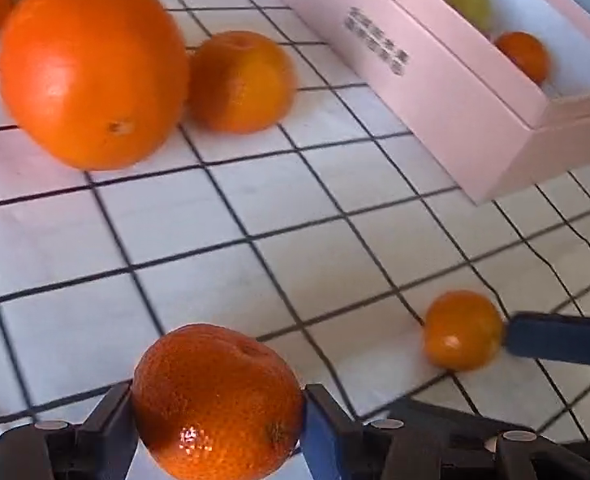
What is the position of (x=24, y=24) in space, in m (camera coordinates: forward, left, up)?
(0.171, 0.084, 0.069)

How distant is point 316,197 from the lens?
9.95 inches

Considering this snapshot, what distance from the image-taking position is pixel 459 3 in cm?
33.8

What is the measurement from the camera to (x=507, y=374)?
0.753ft

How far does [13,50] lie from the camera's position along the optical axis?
0.17 metres

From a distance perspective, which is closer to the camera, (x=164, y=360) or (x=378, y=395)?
(x=164, y=360)

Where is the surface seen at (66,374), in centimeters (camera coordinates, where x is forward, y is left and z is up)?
(16.6, 6.6, -3.9)

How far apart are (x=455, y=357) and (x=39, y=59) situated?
17.1 centimetres

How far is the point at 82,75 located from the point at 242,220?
8.4 centimetres

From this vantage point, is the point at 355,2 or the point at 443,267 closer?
the point at 443,267

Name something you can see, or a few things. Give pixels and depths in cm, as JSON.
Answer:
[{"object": "mandarin", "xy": [218, 417], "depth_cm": 12.2}]

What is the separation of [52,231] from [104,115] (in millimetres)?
46

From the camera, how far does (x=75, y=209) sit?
0.671 ft

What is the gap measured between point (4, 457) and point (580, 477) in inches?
3.42

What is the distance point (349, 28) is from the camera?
0.32 metres

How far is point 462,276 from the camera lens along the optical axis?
0.838 ft

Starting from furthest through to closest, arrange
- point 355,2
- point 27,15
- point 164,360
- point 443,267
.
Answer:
point 355,2 → point 443,267 → point 27,15 → point 164,360

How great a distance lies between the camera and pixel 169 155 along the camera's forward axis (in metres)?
0.24
